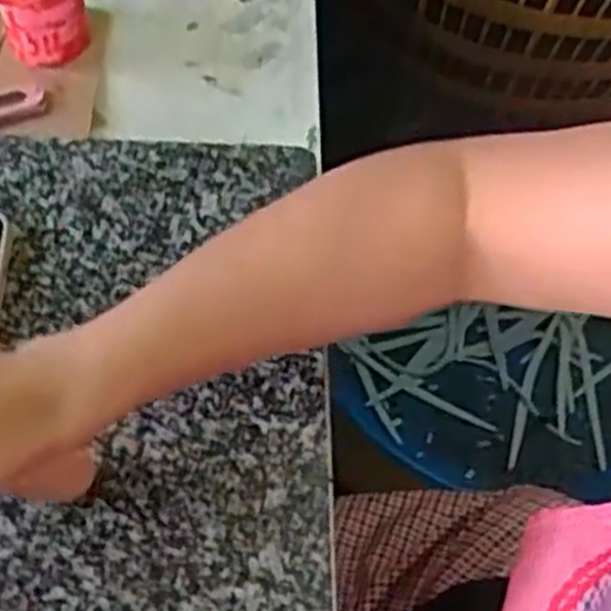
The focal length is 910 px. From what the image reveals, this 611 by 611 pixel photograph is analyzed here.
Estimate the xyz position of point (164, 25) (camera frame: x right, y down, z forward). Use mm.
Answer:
(-87, -171, 570)

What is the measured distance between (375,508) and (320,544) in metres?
0.221

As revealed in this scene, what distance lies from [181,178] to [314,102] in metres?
0.103

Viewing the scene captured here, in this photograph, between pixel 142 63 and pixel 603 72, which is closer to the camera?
pixel 142 63

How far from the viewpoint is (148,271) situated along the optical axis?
0.469 metres

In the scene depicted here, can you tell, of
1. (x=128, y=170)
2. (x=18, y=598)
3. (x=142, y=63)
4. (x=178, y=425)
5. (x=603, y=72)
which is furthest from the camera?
(x=603, y=72)

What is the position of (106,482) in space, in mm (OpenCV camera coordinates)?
(-92, 82, 412)

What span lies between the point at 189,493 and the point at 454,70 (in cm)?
56.7

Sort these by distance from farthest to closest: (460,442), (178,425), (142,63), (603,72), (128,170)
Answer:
(460,442)
(603,72)
(142,63)
(128,170)
(178,425)

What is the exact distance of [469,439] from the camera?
3.619 ft

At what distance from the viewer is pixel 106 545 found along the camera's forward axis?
0.399m

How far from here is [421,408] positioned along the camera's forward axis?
110.0 centimetres

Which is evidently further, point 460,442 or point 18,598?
point 460,442

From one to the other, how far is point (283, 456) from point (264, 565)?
53 millimetres

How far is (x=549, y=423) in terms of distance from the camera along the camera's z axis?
1111mm

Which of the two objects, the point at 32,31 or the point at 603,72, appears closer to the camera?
the point at 32,31

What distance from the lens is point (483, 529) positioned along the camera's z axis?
22.54 inches

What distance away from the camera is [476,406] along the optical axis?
43.70 inches

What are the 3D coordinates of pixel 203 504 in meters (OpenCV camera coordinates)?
(-0.047, 0.092, 0.413)

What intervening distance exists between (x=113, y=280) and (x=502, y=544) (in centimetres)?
28.6

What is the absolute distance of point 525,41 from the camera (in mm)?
788

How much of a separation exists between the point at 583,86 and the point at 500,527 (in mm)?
446

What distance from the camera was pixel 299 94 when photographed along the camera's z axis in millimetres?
556
